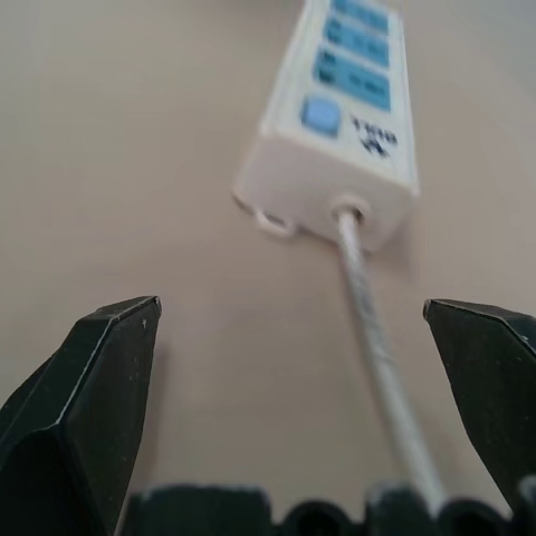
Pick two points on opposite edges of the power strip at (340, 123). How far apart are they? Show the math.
Physical span ≈ 5.6 cm
Edges: (271, 97), (414, 152)
Span in the image = √((414 − 271)² + (152 − 97)²) = 153 px
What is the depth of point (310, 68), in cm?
17.0
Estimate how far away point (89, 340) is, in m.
0.071
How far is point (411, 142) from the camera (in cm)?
16.6
